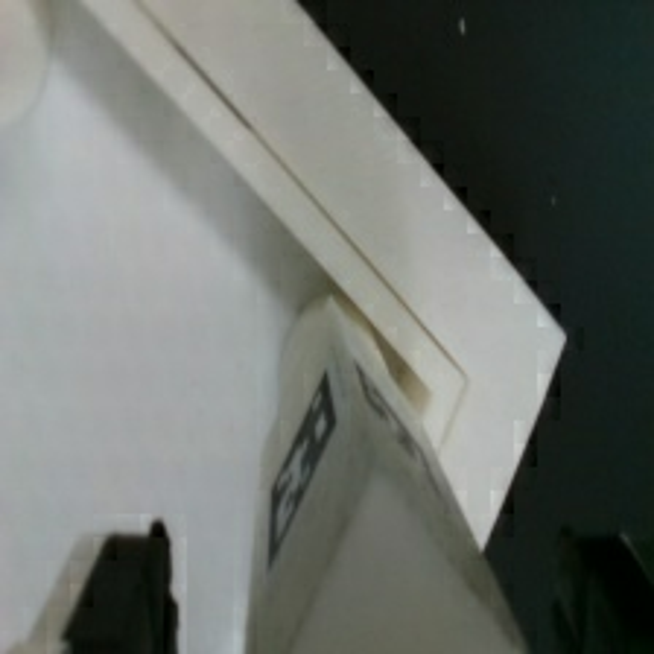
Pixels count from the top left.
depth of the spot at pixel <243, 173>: 11.5 centimeters
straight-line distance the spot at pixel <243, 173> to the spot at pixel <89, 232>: 5.5 centimeters
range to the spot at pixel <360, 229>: 12.0 centimeters
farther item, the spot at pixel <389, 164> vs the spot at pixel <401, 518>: the spot at pixel <389, 164>
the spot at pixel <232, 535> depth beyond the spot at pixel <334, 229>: 3.4 centimeters
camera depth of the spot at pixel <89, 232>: 13.7 centimeters
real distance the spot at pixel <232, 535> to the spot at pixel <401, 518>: 10.4 centimeters
